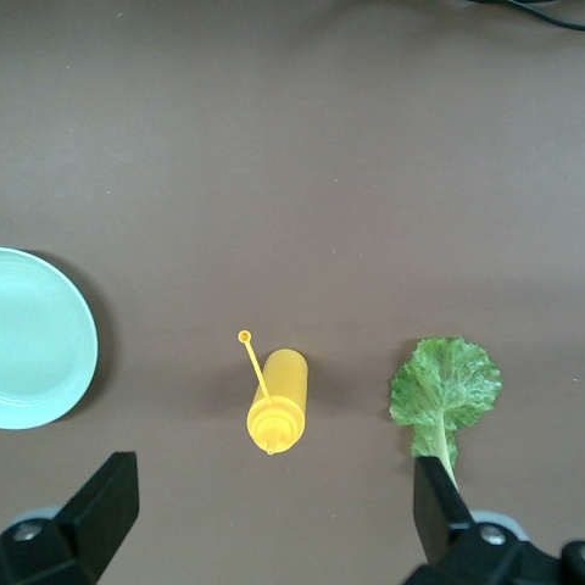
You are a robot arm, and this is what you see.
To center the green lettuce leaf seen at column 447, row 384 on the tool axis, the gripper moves 16 cm right and 8 cm down.
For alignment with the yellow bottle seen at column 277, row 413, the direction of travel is left.
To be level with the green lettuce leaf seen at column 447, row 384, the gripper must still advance 33 cm.
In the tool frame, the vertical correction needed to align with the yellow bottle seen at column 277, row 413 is 6 cm down.
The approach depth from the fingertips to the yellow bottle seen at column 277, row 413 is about 20 cm.
